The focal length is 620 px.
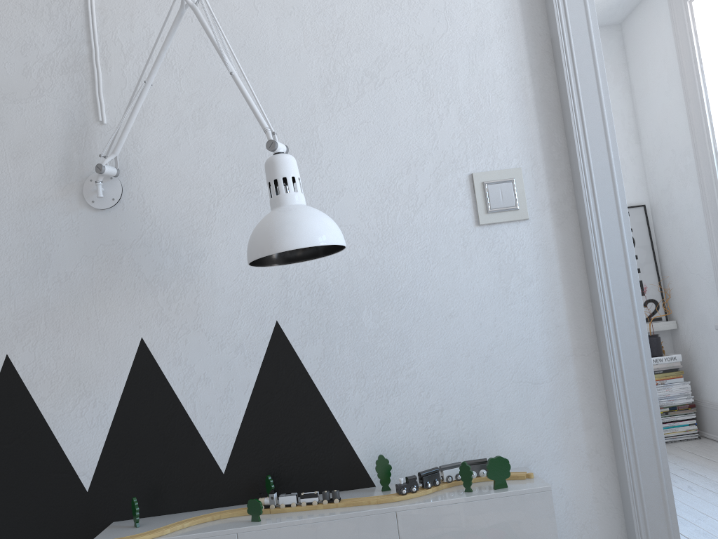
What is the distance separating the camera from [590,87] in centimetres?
150

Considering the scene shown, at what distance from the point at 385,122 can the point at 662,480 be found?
1.06 meters

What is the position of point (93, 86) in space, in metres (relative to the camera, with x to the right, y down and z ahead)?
(-0.65, -0.46, 1.51)

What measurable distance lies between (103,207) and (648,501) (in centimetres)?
144

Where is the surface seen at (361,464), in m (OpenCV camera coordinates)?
(0.01, 0.45, 1.46)

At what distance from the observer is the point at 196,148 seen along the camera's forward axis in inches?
59.4

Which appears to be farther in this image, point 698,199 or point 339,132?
point 698,199

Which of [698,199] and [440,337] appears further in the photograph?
[698,199]

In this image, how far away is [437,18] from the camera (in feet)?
5.08

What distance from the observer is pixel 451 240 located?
59.2 inches

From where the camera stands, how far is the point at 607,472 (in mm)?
1468

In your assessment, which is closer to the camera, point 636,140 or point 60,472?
point 60,472

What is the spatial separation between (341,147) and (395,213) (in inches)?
8.2

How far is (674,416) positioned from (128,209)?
3.77m

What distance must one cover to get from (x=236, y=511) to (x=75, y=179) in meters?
0.87

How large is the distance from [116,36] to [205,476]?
108 cm

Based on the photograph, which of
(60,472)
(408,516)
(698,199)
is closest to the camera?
(408,516)

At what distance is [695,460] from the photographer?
11.6ft

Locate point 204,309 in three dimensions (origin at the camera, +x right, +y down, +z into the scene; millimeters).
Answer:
(-367, 84, 1477)

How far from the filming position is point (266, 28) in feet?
5.04

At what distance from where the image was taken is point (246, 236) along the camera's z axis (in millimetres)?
1494

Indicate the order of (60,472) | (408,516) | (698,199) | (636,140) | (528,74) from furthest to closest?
(636,140)
(698,199)
(528,74)
(60,472)
(408,516)

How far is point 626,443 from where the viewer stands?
1427 millimetres
